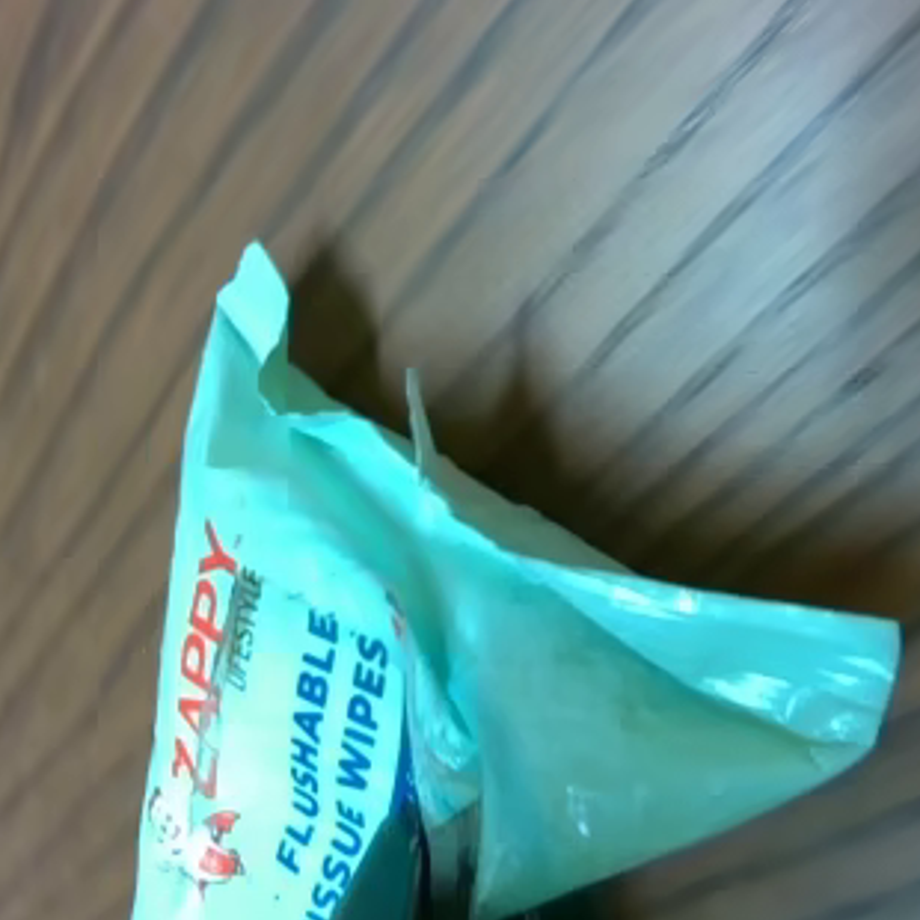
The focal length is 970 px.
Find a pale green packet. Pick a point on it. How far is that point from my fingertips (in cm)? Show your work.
Where the fingertips would meet: pixel (467, 871), depth ~ 9.5 cm
Pale green packet: pixel (627, 704), depth ~ 8.3 cm
Forward = object depth - fingertip depth = 8.3 - 9.5 = -1.2 cm
Right of the fingertips ~ 1.4 cm
Down from the fingertips ~ -1.9 cm
Distance = sqrt(forward**2 + right**2 + down**2) = sqrt((-1.2)**2 + 1.4**2 + (-1.9)**2) = 2.6 cm
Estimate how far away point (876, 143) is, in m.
0.088
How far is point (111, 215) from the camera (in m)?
0.126
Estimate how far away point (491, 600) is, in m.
0.086
